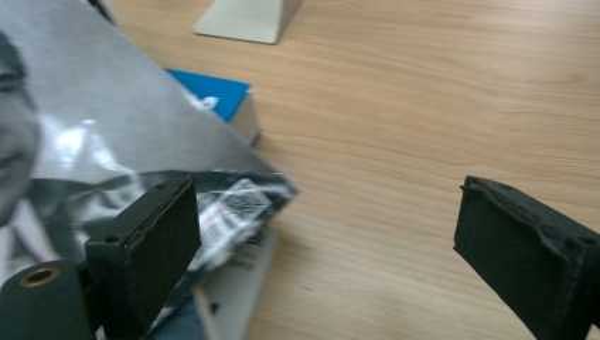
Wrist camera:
| camera range to the blue smooth-covered book at x=214, y=95 | 0.163 m |
| measured depth of the point at x=453, y=165 | 0.181 m |
| depth diff the point at x=300, y=193 - the point at x=51, y=176 | 0.045 m |
